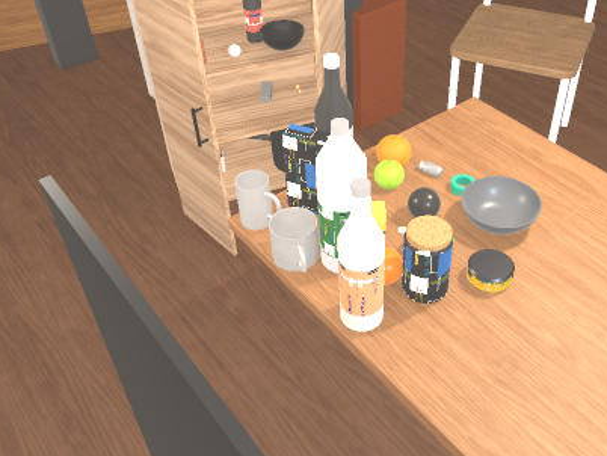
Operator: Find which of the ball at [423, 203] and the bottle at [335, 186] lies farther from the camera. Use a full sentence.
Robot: Of the ball at [423, 203] and the bottle at [335, 186], the more distant from the viewpoint is the ball.
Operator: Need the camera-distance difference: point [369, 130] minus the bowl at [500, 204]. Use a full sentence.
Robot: Seen from the camera, point [369, 130] lies further off than the bowl at [500, 204] by about 1.44 m.
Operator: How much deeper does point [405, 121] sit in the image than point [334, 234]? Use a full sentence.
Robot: Along the viewing axis, point [405, 121] lies beyond point [334, 234] by 1.64 m.
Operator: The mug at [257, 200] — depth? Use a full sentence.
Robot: The mug at [257, 200] has a depth from the camera of 1.37 m.
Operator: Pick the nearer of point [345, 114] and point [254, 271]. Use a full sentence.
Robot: In the comparison between point [345, 114] and point [254, 271], the closer to the camera is point [345, 114].
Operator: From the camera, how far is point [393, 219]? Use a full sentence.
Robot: The range from the camera to point [393, 219] is 1.42 m.
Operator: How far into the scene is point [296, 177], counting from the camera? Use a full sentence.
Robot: The distance between the lens and point [296, 177] is 1.40 m.
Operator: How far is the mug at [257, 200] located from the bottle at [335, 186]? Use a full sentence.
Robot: The vector from the mug at [257, 200] to the bottle at [335, 186] has a length of 0.24 m.
